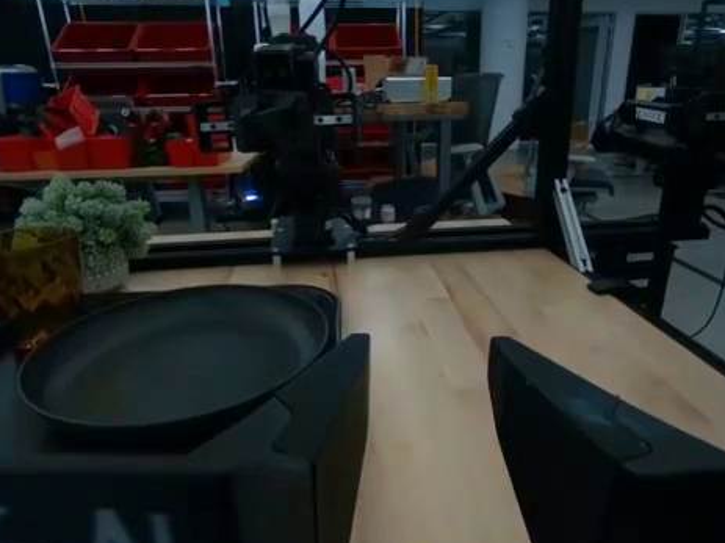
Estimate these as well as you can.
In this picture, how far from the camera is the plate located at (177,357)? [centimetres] 48
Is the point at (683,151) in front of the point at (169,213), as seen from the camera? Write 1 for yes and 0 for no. 1
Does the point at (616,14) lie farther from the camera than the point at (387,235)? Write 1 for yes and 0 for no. 1
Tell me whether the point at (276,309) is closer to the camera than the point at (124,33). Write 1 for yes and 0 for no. 1
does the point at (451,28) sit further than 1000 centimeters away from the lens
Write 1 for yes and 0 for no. 0
